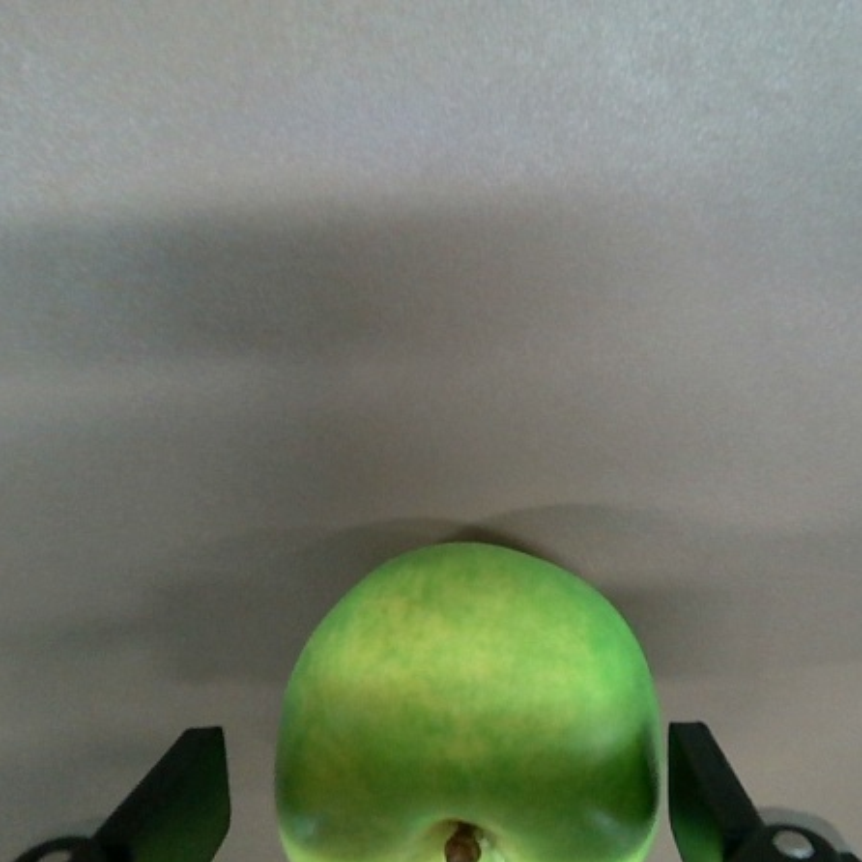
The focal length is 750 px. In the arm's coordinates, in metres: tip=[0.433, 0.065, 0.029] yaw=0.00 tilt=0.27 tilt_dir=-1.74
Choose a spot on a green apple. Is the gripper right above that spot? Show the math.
Green apple: pixel (474, 745)
Spot straight below the gripper: (447, 739)
Error right in the image ≈ 0.008 m
Error up in the image ≈ 0.026 m
Image right, in the arm's axes = (cos(yaw), sin(yaw)) = (cos(0.00), sin(0.00)) = (1.000, 0.000)
Image up, in the arm's axes = (-sin(yaw), cos(yaw)) = (0.000, 1.000)
Move = error right · image right + error up · image up = 0.008 · (1.000, 0.000) + 0.026 · (0.000, 1.000) = (0.008, 0.026) m
New position = tip + move = (0.433, 0.065) + (0.008, 0.026) = (0.441, 0.091) m
Distance to move = √(0.008² + 0.026²) = 0.027 m
Lined up (within 0.02 m)? 0.027 ≥ 0.02, so no
